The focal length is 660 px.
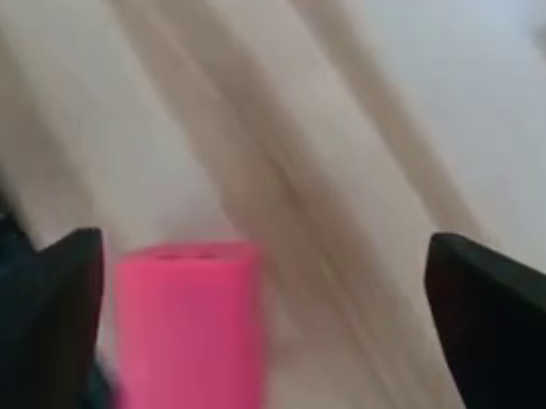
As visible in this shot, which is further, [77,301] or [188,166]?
[188,166]

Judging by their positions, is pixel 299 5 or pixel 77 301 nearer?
pixel 77 301

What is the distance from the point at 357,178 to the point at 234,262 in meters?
0.041

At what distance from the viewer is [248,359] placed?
0.473 ft

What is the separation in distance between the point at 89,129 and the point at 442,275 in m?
0.103

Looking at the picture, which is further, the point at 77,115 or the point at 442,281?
the point at 77,115

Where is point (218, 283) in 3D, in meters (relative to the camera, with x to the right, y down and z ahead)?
(-0.012, 0.017, 0.141)

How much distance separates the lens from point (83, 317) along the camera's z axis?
9.4cm

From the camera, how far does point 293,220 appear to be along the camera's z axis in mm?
167

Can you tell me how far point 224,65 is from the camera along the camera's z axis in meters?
0.164

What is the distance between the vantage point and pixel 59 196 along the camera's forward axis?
17.4cm

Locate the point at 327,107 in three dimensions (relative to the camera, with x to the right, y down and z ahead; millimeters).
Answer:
(13, -24, 163)

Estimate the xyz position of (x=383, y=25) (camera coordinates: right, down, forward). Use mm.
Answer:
(27, -44, 159)

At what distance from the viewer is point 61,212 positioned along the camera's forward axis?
6.85 inches

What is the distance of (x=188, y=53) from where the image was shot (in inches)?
6.51

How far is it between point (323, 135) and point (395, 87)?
21mm

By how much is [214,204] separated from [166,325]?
0.040 meters

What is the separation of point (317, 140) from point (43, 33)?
0.259ft

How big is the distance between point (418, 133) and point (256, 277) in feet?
0.173

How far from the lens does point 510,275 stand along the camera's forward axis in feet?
0.303

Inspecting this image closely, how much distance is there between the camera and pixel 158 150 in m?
0.169
